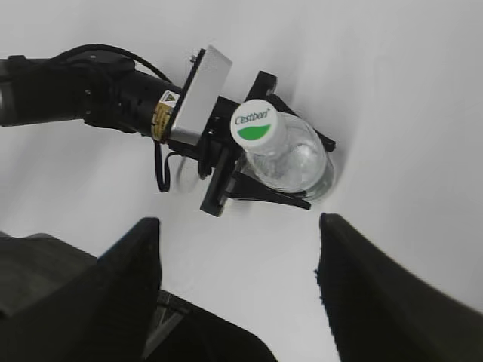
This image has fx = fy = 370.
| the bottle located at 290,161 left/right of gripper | Right |
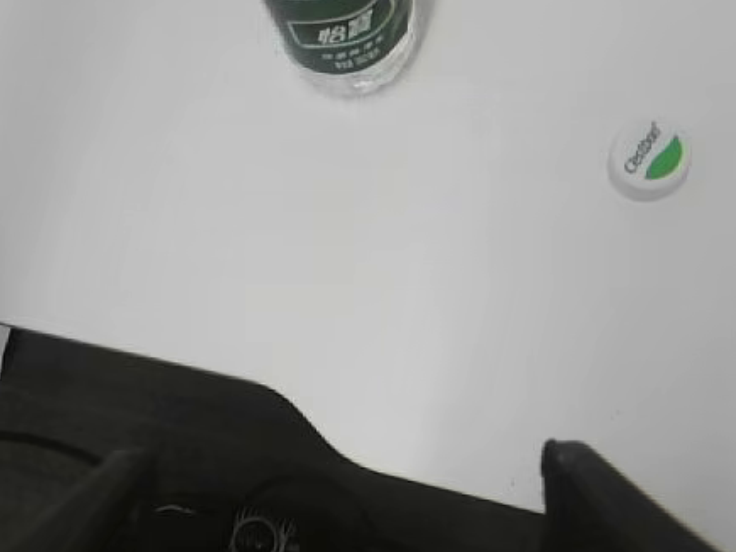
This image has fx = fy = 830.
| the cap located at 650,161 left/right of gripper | Right |
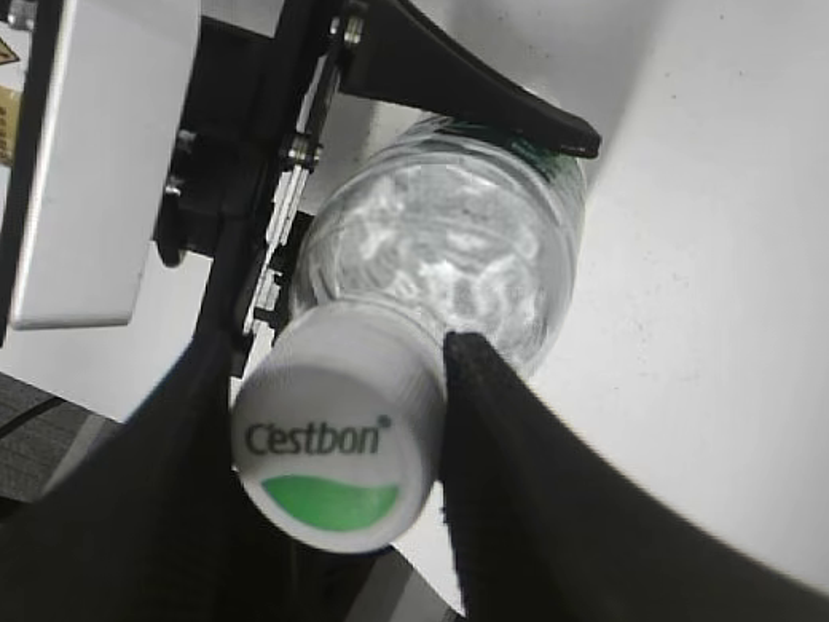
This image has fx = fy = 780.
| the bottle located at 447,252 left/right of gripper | Right |
